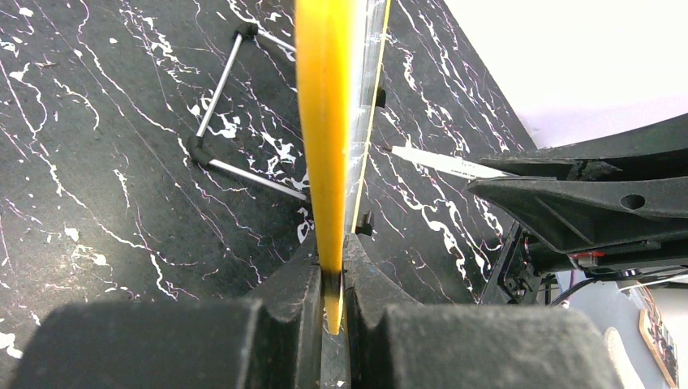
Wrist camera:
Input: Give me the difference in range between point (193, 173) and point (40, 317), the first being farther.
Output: 7 centimeters
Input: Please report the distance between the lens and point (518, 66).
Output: 63 centimeters
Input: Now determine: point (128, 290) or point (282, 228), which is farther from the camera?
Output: point (282, 228)
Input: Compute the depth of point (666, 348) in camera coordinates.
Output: 75 centimeters
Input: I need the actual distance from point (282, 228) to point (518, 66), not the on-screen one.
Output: 57 centimeters
